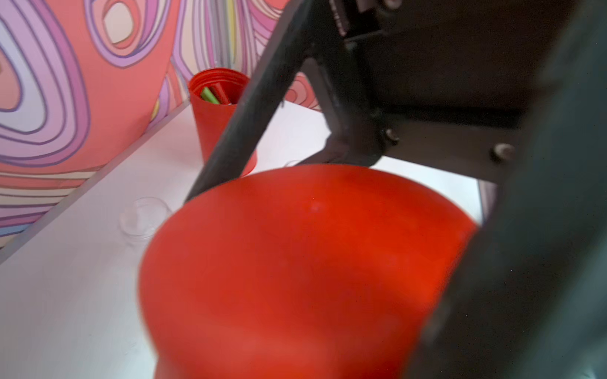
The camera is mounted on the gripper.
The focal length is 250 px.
The photo places the surface at (194, 97) at a depth of 0.37 m.
The depth gap between the surface at (94, 270) and the farther surface at (63, 144) is 0.05 m.
Judging by eye, the surface at (129, 83) is 0.48 m from the camera.
The distance from the surface at (119, 61) to the surface at (13, 125) is 0.19 m.
From the viewpoint of this photo, the surface at (106, 56) is 0.43 m away.
